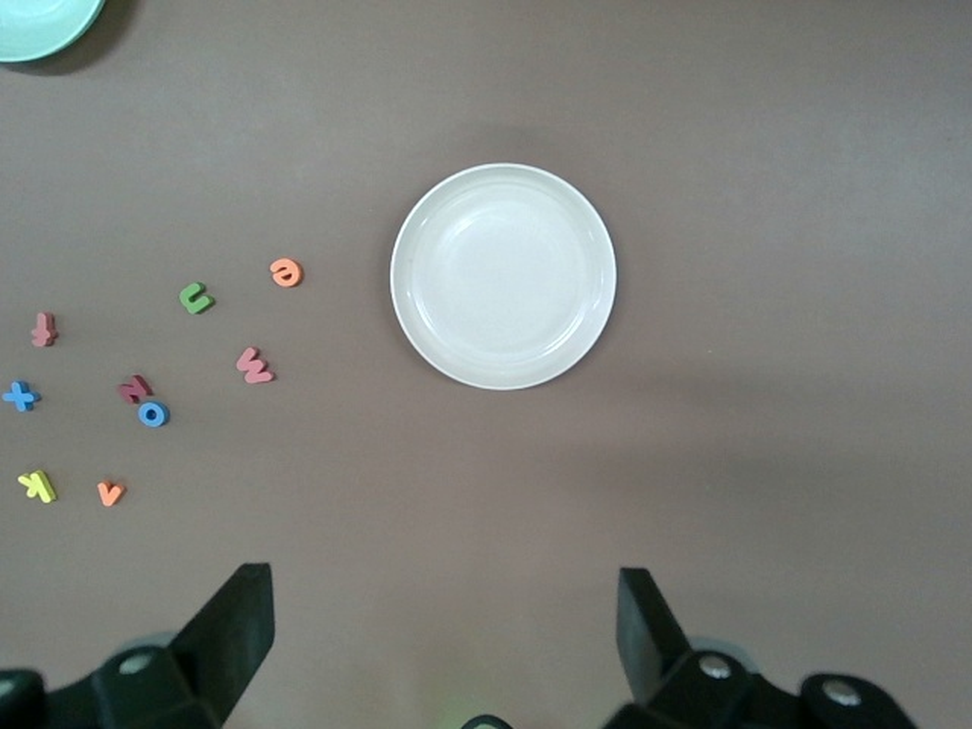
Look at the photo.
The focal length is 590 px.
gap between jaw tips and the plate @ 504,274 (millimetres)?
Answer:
400 mm
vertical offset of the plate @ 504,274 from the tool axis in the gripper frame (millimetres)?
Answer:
100 mm up
